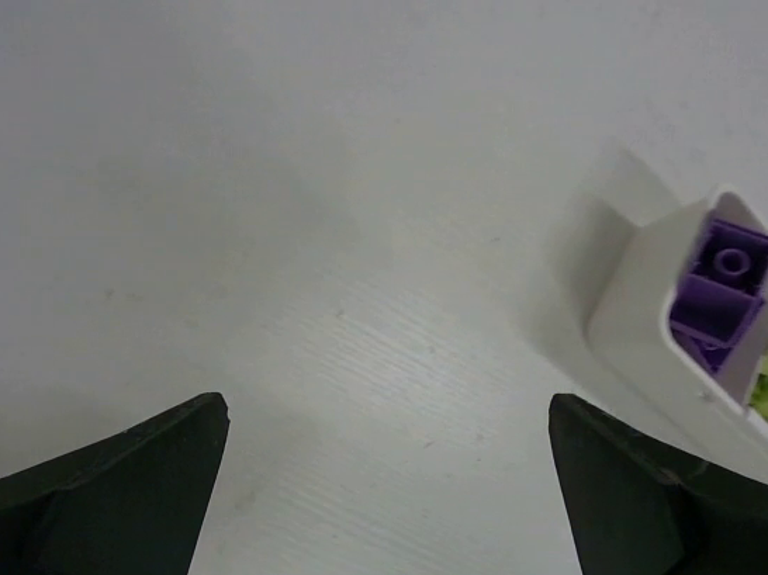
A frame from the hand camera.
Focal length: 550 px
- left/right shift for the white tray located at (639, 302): 0.12 meters to the right
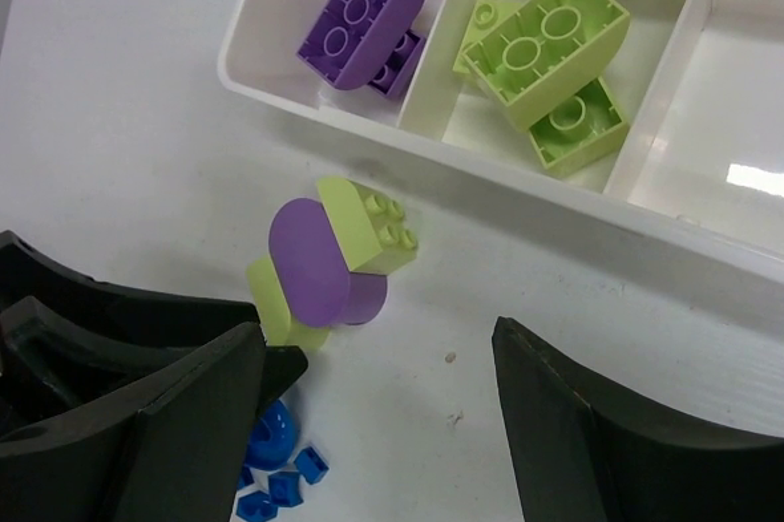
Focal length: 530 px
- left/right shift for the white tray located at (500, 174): 0.04 meters to the right
